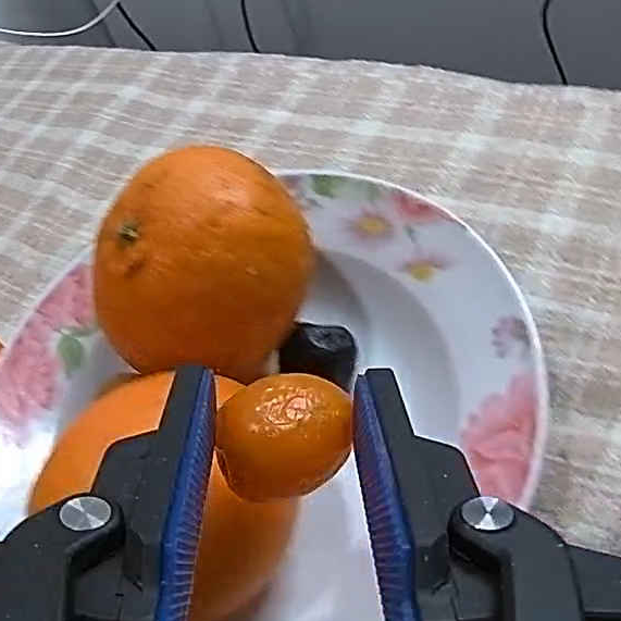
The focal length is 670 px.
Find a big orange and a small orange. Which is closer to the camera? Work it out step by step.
Big orange: pixel (202, 273), depth ≈ 17.6 cm
Small orange: pixel (286, 425), depth ≈ 11.7 cm
Comparison: 11.7 < 17.6
Closer to the camera: small orange
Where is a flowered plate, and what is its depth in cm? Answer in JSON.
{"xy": [432, 308], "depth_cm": 20.4}
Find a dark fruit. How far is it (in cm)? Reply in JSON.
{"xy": [323, 352], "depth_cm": 20.2}
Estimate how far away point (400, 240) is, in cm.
21.8
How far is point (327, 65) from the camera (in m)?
0.348
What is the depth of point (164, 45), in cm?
65.9
